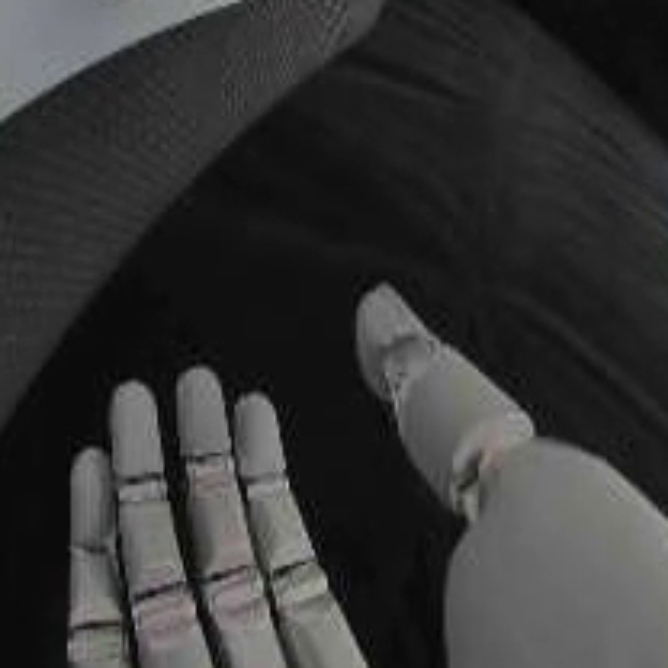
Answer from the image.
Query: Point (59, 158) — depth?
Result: 21.6 centimetres
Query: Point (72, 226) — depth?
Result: 24.9 centimetres
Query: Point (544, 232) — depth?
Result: 110.5 centimetres
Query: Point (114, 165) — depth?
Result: 26.8 centimetres
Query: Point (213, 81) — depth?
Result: 34.2 centimetres
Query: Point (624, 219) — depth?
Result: 137.4 centimetres
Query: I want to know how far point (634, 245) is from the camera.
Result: 131.7 centimetres
